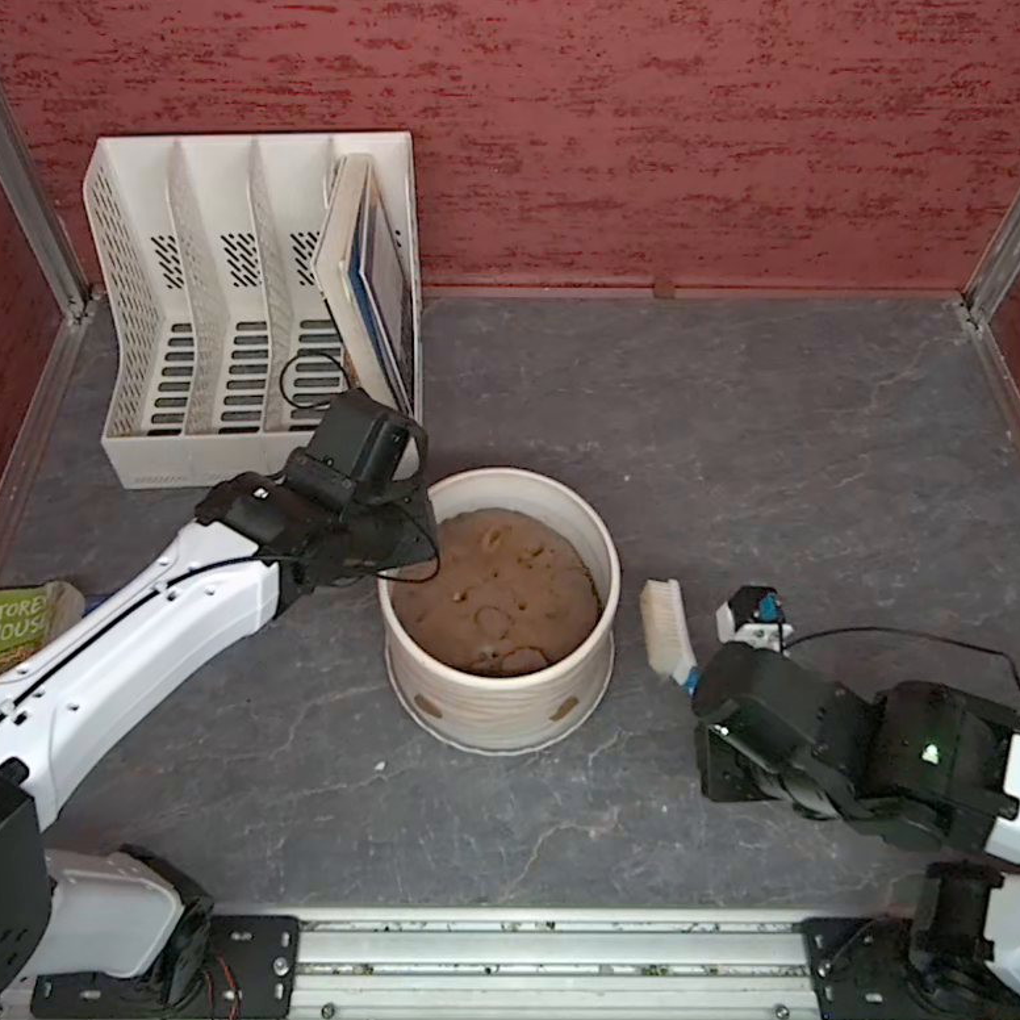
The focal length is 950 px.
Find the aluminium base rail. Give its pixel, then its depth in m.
(360, 975), 0.766 m
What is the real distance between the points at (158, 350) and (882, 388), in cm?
87.9
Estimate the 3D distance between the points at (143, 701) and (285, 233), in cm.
69.3
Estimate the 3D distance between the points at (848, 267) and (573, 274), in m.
0.358
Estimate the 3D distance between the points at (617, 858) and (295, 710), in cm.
31.7
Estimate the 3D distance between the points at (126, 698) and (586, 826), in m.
0.494
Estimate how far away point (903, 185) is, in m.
1.142
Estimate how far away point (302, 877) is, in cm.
80.2
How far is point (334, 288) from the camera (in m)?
0.935
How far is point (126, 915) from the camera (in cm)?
59.4
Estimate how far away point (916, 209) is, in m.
1.172
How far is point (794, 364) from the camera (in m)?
1.170
